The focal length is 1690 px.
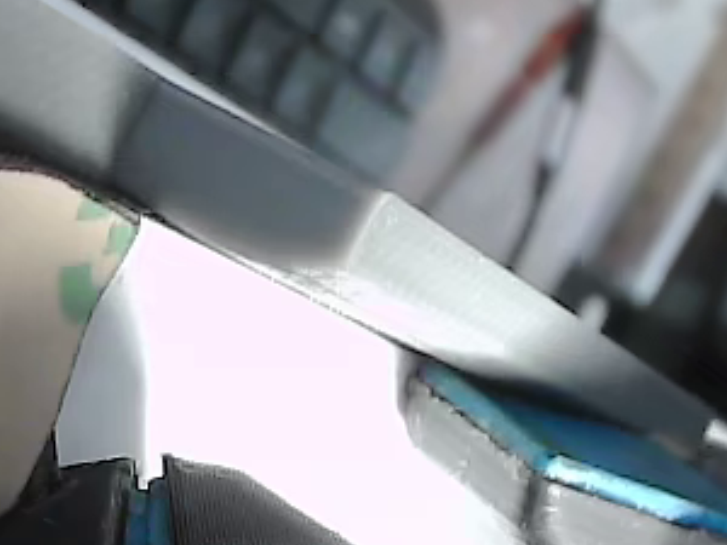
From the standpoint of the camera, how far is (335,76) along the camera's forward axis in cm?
75.0

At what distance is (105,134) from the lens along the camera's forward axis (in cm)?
12.0

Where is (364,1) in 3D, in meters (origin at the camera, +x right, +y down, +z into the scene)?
(0.001, -0.122, 0.750)

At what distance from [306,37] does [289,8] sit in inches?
0.86

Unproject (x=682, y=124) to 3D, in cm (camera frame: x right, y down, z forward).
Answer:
(33.5, -15.3, 172.7)

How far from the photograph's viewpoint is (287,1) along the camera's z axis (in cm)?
69.6

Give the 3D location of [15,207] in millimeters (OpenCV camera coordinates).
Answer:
(-23, -4, 107)

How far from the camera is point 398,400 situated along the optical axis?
16.1cm

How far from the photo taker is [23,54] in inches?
4.35

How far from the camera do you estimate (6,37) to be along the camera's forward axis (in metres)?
0.11

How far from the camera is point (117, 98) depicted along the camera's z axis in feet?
0.39

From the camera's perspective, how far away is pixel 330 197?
0.11 metres

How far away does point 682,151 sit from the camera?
1.72 metres
